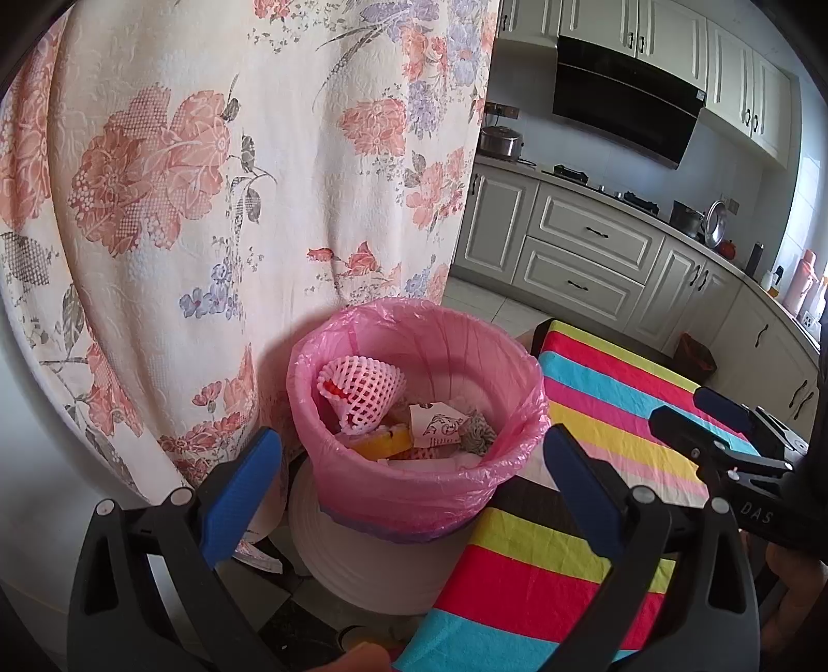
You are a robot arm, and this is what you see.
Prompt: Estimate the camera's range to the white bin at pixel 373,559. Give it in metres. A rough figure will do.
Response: approximately 0.30 m

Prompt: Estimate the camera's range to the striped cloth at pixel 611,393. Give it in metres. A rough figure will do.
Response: approximately 0.41 m

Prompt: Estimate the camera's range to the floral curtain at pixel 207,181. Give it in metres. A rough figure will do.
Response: approximately 0.14 m

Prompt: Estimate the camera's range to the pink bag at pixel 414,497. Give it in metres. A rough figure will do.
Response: approximately 0.21 m

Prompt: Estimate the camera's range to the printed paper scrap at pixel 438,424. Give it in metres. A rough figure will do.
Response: approximately 0.33 m

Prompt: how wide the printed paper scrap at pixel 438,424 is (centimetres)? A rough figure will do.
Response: approximately 6 cm

